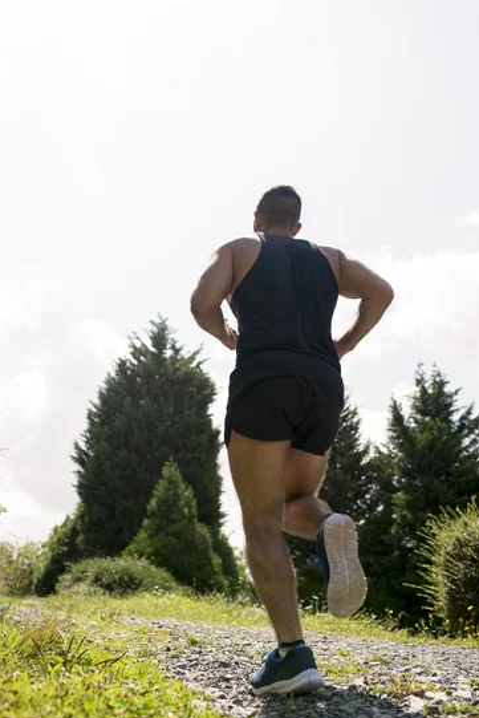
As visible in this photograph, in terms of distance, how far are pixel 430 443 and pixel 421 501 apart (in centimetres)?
168

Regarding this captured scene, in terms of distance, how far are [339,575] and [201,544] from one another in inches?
518

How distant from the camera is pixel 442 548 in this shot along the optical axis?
28.5ft

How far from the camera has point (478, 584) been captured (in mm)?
8204

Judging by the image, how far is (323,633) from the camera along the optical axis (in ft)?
21.1

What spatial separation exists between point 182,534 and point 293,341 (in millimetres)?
12880

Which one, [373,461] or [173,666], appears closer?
[173,666]

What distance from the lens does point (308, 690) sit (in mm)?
2604

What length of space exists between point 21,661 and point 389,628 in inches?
275

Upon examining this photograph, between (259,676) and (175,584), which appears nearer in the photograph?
(259,676)

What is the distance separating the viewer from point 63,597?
10736 millimetres

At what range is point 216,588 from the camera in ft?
49.8

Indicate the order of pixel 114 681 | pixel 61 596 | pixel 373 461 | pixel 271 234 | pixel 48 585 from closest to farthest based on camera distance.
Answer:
pixel 114 681 < pixel 271 234 < pixel 61 596 < pixel 48 585 < pixel 373 461

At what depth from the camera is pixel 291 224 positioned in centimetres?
322

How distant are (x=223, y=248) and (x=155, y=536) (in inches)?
508

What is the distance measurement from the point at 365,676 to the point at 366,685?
27 cm

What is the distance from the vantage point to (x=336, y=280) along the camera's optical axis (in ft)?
10.3

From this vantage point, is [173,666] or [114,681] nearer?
[114,681]

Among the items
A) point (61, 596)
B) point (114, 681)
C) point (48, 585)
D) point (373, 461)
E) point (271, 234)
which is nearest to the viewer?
point (114, 681)

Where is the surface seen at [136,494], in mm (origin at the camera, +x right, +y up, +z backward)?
(-2689, -3516, -18486)

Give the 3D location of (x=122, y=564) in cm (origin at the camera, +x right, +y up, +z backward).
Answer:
(-216, -380, -1317)

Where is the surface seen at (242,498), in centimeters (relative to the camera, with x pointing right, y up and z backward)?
(1, -54, -276)

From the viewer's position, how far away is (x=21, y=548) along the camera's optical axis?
1910cm
